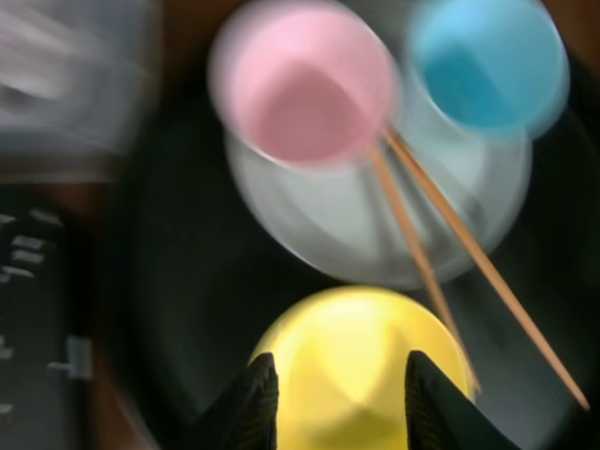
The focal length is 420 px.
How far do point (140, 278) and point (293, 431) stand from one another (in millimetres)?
132

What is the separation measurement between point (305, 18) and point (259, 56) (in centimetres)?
2.8

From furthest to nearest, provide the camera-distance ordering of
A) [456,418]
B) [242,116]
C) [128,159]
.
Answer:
1. [128,159]
2. [242,116]
3. [456,418]

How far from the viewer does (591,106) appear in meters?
0.27

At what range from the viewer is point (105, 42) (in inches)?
10.86

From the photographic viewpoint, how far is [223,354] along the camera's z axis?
26.4 centimetres

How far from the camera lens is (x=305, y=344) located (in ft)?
0.85

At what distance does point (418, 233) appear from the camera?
10.61 inches

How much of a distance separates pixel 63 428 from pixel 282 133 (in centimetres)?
21.9

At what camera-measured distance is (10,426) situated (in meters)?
0.26

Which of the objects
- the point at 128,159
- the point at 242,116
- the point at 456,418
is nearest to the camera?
the point at 456,418

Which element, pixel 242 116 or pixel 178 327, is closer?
pixel 242 116

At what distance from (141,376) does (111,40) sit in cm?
20.9

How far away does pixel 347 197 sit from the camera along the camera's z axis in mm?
271

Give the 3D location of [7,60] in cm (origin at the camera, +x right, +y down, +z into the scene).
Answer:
(-15.1, -8.5, 23.2)

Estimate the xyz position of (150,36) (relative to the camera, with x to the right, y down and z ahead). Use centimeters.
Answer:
(-9.5, -12.1, 27.8)

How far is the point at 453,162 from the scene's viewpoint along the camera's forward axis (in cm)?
27.4

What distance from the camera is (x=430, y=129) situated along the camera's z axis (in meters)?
0.27

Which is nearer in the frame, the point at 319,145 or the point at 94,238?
the point at 319,145

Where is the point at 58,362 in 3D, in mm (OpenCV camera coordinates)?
(-143, 82, 263)

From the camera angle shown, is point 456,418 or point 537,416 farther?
point 537,416

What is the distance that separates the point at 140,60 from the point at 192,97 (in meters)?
0.04

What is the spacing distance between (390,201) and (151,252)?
154 mm
